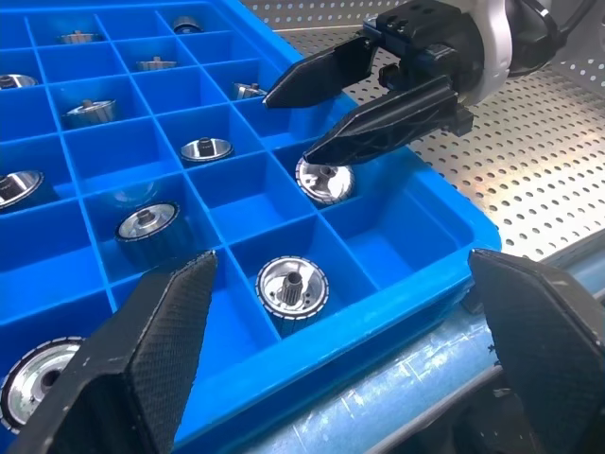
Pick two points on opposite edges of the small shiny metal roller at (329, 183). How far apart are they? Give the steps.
Real size ≈ 3.6 cm
Endpoints: (296, 178), (352, 188)
Size in the image = sqrt((352 - 296)^2 + (188 - 178)^2) = 57 px
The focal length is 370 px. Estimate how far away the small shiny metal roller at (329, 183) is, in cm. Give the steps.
Distance from the camera = focal length * real size / size in the image = 370 * 3.6 / 57 = 23.4 cm
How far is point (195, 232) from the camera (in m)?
0.22
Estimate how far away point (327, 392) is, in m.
0.18
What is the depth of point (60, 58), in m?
0.28
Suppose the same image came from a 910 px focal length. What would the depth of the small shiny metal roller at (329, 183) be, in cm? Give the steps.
Distance from the camera = focal length * real size / size in the image = 910 * 3.6 / 57 = 57.5 cm
